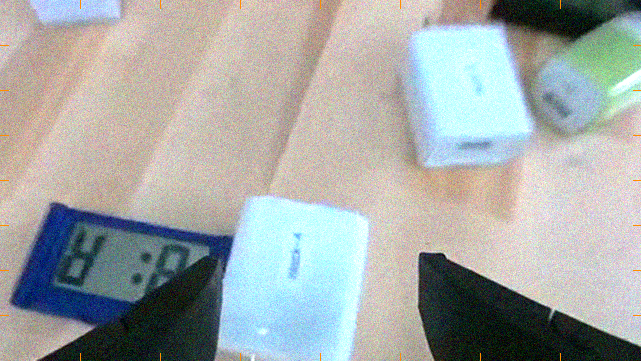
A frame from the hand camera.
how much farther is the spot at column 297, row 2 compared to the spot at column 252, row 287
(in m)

around 0.086 m

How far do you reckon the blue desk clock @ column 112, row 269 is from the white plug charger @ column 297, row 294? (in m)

around 0.062 m

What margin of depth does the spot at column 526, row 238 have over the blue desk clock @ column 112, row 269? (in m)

around 0.026 m

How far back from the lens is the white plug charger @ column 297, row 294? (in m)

around 0.127 m

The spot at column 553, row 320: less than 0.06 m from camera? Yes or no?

no

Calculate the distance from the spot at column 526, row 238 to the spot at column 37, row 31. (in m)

around 0.217 m

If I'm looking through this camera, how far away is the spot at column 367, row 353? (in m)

around 0.147 m

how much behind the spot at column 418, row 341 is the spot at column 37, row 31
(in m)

around 0.048 m

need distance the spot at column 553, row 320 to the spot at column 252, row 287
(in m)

around 0.077 m

